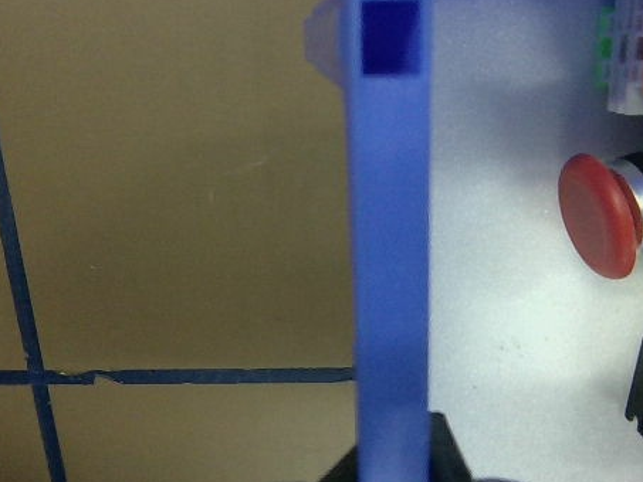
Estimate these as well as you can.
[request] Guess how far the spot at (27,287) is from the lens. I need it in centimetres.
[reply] The spot at (27,287) sits about 38.7 centimetres away.
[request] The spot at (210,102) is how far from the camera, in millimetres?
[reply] It's about 339 millimetres away.
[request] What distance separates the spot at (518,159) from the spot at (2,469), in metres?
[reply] Approximately 0.383 metres.
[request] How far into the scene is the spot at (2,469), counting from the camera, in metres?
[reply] 0.432 metres, roughly.
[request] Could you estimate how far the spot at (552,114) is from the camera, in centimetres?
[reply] Roughly 21.5 centimetres from the viewpoint.
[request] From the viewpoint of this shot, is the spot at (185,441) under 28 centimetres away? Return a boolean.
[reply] false
